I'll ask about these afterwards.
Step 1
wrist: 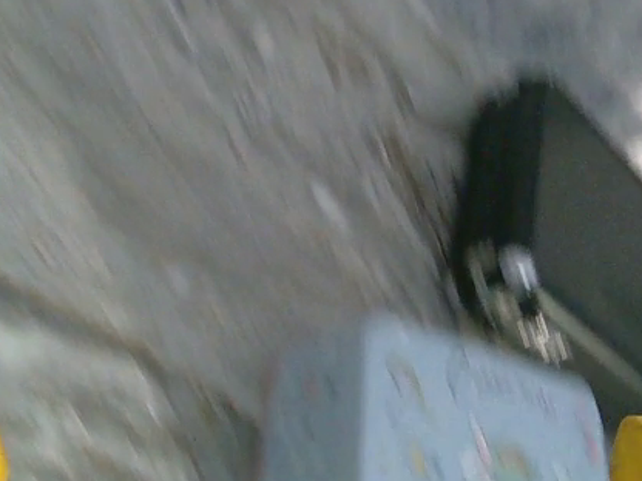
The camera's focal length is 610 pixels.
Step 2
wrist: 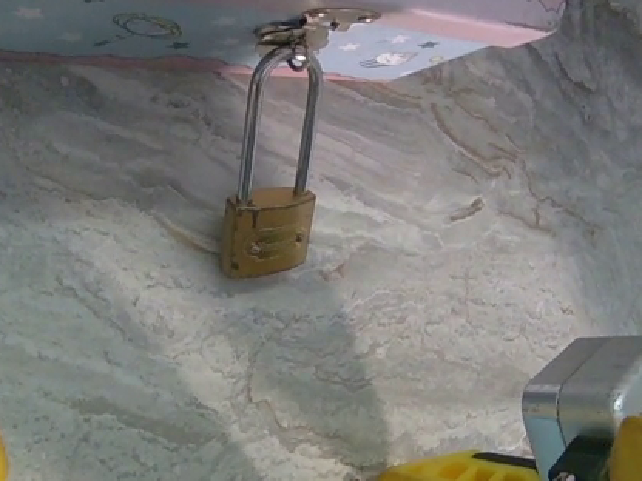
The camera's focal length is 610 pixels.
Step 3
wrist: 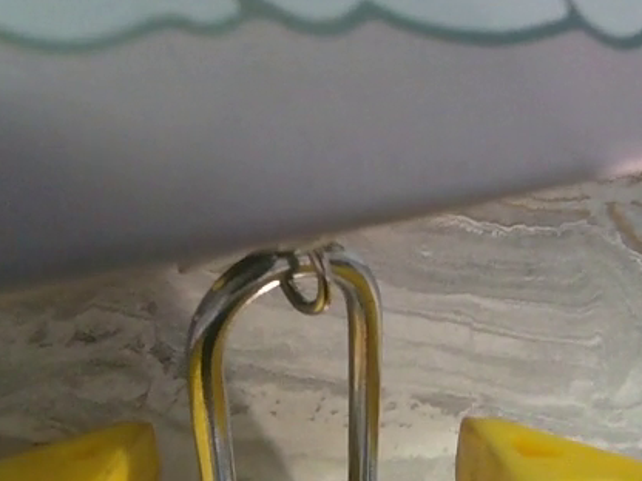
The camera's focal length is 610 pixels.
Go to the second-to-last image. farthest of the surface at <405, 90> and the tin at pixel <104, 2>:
The surface at <405, 90>
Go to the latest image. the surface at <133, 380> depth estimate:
9.6 centimeters
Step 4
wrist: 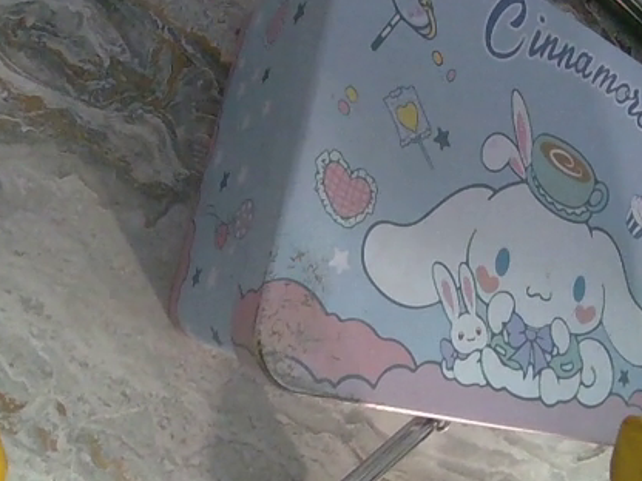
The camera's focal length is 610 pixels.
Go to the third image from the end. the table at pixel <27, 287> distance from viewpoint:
16.4 centimeters
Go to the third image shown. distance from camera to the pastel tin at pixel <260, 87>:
3.0 centimeters
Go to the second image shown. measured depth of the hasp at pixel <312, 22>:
15.4 centimeters
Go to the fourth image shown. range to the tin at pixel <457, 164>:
16.8 centimeters
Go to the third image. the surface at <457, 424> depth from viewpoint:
12.2 centimeters
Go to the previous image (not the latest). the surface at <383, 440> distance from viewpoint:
11.5 centimeters
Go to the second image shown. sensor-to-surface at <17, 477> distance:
16.1 centimeters
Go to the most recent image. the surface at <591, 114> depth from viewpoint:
19.7 centimeters
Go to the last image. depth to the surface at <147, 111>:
19.8 centimeters
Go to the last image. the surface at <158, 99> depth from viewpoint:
20.0 centimeters
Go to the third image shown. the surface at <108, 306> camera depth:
9.5 centimeters
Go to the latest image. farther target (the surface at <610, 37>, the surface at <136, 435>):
The surface at <610, 37>
